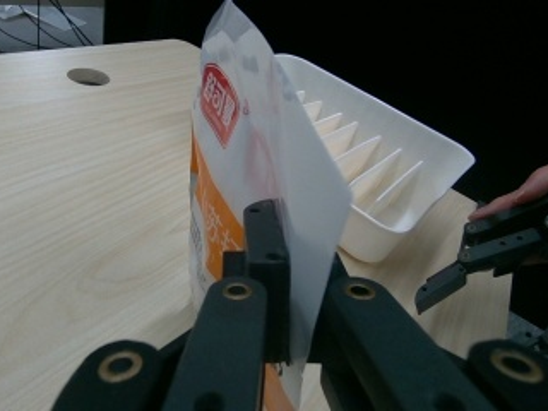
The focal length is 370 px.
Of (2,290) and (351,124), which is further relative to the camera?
(351,124)

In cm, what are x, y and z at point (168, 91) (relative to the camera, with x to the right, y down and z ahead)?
(-13.7, -14.8, 46.9)

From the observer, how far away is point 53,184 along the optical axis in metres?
0.283

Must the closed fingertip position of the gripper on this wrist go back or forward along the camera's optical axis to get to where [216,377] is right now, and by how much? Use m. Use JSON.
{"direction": "back", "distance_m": 0.062}

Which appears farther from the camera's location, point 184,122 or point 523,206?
point 184,122

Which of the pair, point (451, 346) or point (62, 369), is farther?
point (451, 346)

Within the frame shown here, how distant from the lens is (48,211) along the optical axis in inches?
10.27

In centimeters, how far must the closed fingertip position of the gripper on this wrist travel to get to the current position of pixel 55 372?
15.9

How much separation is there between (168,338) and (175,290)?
0.119ft

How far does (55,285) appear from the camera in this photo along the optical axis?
0.221 metres

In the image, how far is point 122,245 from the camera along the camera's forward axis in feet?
0.859

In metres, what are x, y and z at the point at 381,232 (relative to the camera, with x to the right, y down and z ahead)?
(0.084, 0.021, 0.301)

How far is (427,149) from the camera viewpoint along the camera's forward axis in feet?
1.257

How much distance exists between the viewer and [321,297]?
74 mm

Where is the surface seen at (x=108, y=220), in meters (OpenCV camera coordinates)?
(-0.127, 0.011, 0.276)

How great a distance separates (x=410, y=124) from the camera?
38.8 centimetres

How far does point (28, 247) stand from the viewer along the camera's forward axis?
0.233 metres

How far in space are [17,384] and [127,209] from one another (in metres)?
0.145

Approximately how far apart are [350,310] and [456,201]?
48.1 cm

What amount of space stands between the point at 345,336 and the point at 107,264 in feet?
0.727

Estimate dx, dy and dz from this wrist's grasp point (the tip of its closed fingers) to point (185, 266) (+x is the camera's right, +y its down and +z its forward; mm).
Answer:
(-66, 38, 156)

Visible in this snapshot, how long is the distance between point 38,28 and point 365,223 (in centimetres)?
170.2

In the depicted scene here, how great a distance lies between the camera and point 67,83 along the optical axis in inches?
16.00

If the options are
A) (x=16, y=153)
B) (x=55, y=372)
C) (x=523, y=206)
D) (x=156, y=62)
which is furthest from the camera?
(x=156, y=62)

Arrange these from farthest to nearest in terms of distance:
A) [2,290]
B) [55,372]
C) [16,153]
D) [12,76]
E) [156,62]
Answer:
[156,62] > [12,76] > [16,153] > [2,290] > [55,372]

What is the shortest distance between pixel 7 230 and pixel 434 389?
0.276 m

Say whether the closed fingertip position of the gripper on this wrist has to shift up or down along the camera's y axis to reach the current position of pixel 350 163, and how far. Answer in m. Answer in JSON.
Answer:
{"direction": "up", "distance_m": 0.047}
